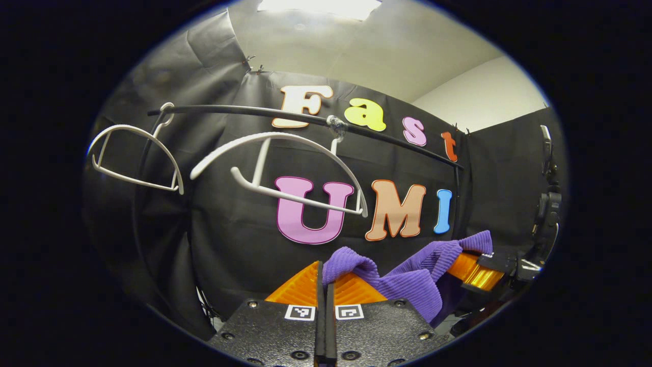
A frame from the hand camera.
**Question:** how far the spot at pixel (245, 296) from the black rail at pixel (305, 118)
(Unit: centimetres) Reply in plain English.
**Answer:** From the spot at pixel (245, 296) to the black rail at pixel (305, 118) it is 74.9 cm.

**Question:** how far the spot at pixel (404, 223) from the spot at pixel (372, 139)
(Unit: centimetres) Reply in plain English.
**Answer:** From the spot at pixel (404, 223) to the spot at pixel (372, 139) it is 45.6 cm.

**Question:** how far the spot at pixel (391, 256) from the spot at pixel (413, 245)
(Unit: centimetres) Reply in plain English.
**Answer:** From the spot at pixel (391, 256) to the spot at pixel (413, 245) it is 12.9 cm.

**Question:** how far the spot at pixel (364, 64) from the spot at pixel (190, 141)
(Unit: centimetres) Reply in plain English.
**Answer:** From the spot at pixel (364, 64) to the spot at pixel (190, 141) it is 176.3 cm.

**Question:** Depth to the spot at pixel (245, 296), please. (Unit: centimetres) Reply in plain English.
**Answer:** Along the camera's viewing axis, the spot at pixel (245, 296) is 45.9 cm out.

